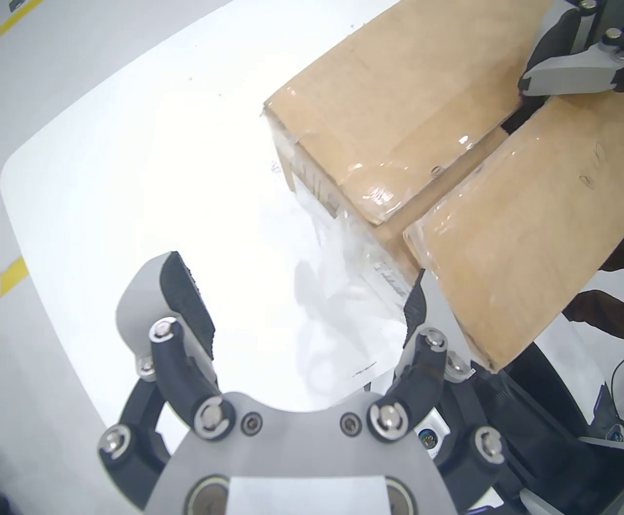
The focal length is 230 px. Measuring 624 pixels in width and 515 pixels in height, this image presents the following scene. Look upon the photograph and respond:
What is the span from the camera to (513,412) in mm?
561

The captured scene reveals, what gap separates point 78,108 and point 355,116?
1.524 feet

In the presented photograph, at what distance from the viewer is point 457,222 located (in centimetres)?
14.2

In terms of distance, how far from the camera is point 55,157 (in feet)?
1.120

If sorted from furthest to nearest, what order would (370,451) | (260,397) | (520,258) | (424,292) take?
(260,397) > (520,258) > (424,292) > (370,451)

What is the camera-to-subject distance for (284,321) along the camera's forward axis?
1.019 ft

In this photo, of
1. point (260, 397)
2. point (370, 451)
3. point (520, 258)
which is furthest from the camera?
point (260, 397)

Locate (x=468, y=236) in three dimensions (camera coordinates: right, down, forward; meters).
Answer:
(0.103, -0.014, 0.142)

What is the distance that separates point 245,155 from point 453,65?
0.258m

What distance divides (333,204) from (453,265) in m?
0.094

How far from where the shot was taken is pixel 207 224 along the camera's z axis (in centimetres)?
32.6

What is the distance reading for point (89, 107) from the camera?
343 millimetres

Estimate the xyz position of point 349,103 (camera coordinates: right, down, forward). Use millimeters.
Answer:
(32, -107, 156)

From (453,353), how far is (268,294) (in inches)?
10.01

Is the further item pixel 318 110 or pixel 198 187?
pixel 198 187

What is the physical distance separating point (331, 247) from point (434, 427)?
0.530 meters

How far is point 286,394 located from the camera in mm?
303

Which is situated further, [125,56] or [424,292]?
[125,56]

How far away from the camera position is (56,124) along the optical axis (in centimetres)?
34.3

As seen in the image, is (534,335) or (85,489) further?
(85,489)

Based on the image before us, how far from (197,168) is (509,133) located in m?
0.351

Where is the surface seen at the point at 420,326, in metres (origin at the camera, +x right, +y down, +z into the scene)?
(0.044, 0.025, 0.086)

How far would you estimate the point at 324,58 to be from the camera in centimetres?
15.9
